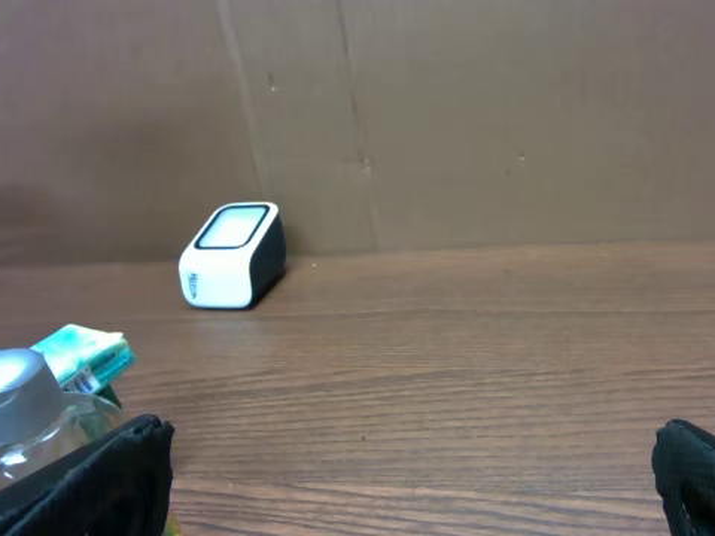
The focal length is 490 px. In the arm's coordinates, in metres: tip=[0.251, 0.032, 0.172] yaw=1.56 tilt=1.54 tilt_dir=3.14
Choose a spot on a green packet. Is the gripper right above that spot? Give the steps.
Green packet: pixel (90, 356)
Going straight down, the gripper lands: below the picture
Error right in the picture: about -0.208 m
Error up in the picture: about 0.157 m
Picture right, in the arm's axes = (cos(yaw), sin(yaw)) = (cos(1.56), sin(1.56)) = (0.011, 1.000)
Picture up, in the arm's axes = (-sin(yaw), cos(yaw)) = (-1.000, 0.011)
Move = error right * picture right + error up * picture up = -0.208 * (0.011, 1.000) + 0.157 * (-1.000, 0.011) = (-0.159, -0.206) m
New position = tip + move = (0.251, 0.032) + (-0.159, -0.206) = (0.092, -0.174) m
Distance to move = sqrt((-0.159)^2 + (-0.206)^2) = 0.260 m
Lined up (within 0.02 m)? 0.260 >= 0.02, so no
